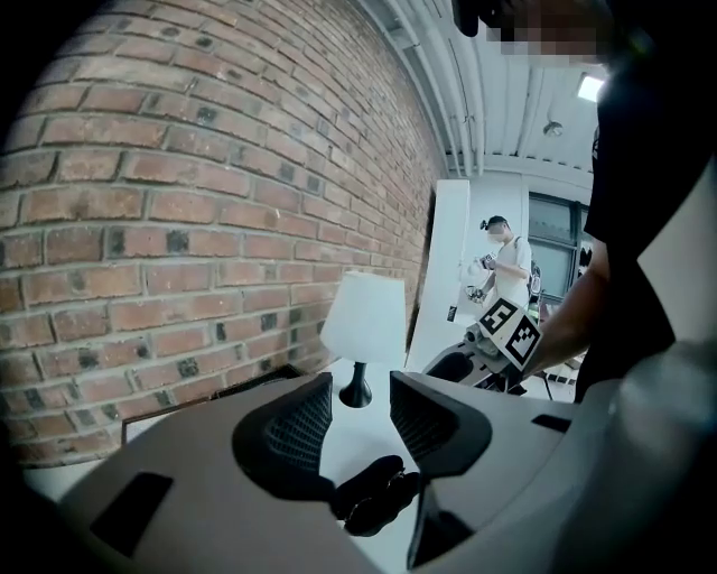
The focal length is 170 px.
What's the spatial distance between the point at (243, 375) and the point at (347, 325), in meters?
0.283
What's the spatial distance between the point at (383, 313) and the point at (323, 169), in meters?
0.410
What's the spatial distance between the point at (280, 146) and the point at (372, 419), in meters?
0.701
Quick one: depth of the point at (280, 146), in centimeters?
29.4
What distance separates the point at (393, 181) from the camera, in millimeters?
731
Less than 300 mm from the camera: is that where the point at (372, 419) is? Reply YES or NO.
NO
